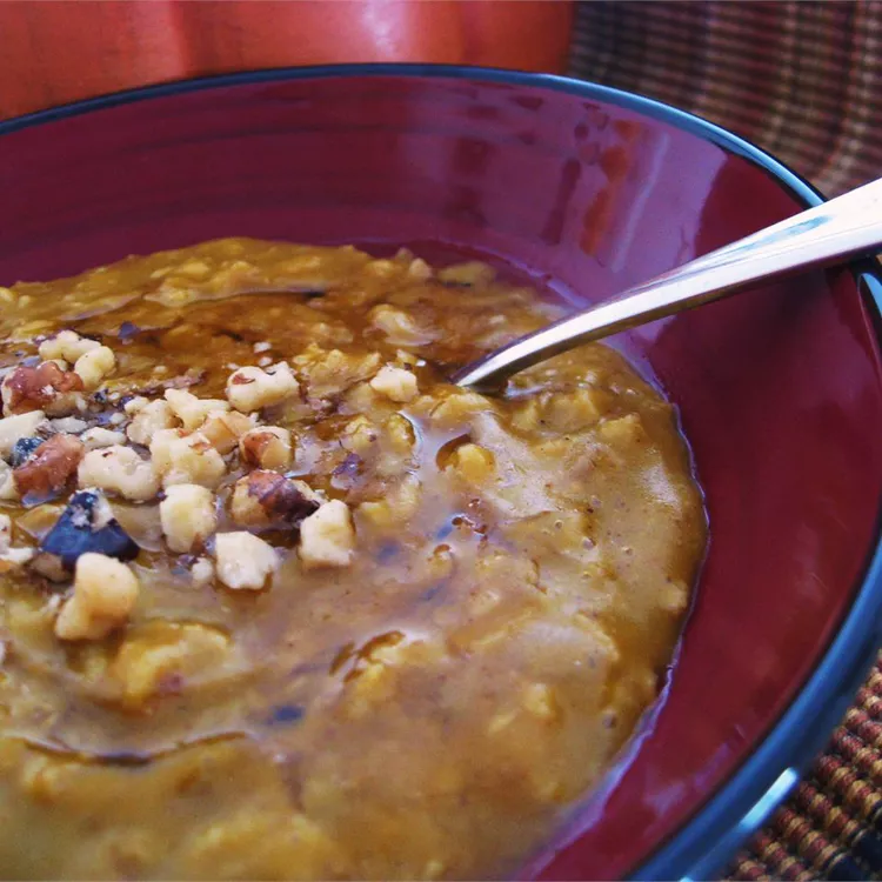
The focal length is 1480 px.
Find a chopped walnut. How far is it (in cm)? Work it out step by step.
Position in the image: (98, 599)
Opposite edges: (71, 639), (121, 563)
Apparent size = √((121 − 71)² + (639 − 563)²) = 91 px
Physical size ≈ 1.1 cm
Distance = focal length × physical size ÷ apparent size = 1480 × 1.1 ÷ 91 = 17.9 cm
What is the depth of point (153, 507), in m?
0.20
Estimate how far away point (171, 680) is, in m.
0.18
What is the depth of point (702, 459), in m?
0.21
